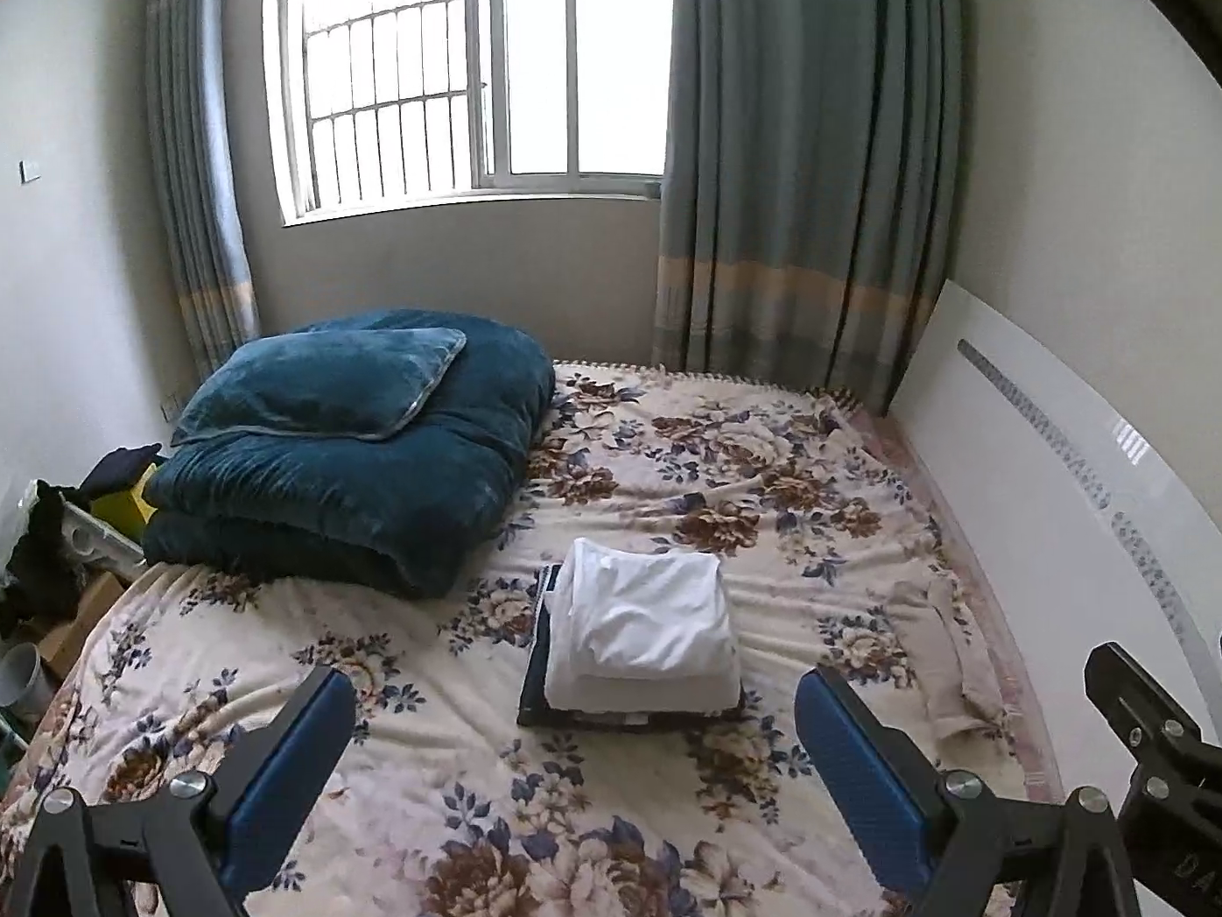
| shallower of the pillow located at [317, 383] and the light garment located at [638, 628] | the light garment |
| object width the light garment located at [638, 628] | 227 millimetres |
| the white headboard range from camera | 980 millimetres |
